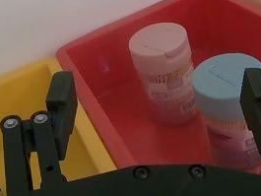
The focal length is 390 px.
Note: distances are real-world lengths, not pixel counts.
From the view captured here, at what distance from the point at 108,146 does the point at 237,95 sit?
9.3cm

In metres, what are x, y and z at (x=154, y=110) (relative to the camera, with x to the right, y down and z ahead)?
(0.022, 0.011, 0.359)

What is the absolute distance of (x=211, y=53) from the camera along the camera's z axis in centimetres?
42.4

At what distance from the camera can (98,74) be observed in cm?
39.6

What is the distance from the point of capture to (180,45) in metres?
0.315

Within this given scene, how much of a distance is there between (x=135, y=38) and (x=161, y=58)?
3.7 cm

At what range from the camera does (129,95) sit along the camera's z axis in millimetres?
407

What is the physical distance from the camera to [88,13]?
37.3cm

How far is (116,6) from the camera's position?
383mm

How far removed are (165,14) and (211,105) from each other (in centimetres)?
17.1

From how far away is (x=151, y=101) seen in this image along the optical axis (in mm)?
351

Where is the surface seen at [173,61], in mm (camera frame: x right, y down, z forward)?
(36, -30, 318)

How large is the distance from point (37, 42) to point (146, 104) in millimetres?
122

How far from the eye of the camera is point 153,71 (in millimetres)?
322

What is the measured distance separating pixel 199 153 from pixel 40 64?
0.165 meters

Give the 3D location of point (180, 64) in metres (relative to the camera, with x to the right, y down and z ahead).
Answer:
(0.042, -0.028, 0.324)

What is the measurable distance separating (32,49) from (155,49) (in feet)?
0.400

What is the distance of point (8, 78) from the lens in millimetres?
359
